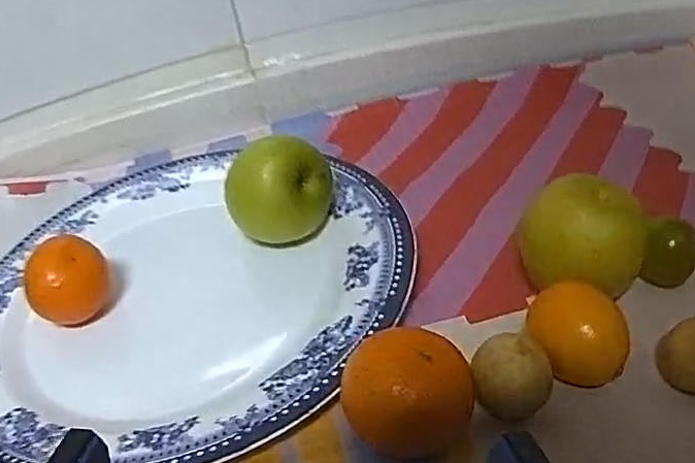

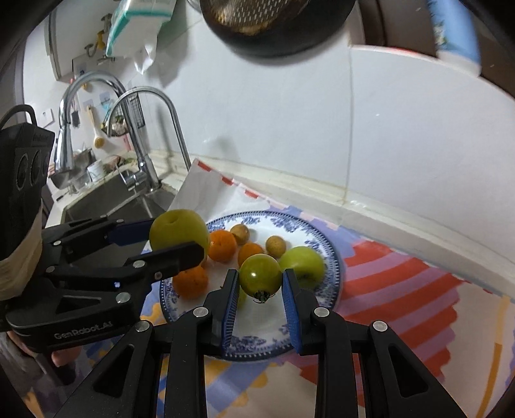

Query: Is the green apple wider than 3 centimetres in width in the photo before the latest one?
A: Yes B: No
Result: A
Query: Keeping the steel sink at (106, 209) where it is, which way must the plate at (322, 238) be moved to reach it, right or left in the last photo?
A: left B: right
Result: A
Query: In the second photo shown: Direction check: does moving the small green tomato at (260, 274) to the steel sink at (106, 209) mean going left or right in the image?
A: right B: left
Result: B
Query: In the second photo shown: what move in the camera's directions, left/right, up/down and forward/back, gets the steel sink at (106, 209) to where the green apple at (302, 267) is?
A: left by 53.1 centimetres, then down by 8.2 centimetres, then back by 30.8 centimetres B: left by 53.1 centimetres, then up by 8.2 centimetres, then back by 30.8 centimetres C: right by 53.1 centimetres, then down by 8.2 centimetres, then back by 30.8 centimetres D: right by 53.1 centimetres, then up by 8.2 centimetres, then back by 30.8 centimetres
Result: C
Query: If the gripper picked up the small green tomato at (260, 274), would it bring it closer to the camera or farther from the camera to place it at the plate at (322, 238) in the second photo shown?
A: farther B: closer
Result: A
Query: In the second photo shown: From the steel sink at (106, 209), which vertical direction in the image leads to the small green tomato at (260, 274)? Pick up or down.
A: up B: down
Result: B
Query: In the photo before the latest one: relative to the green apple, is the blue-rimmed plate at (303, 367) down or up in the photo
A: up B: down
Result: B
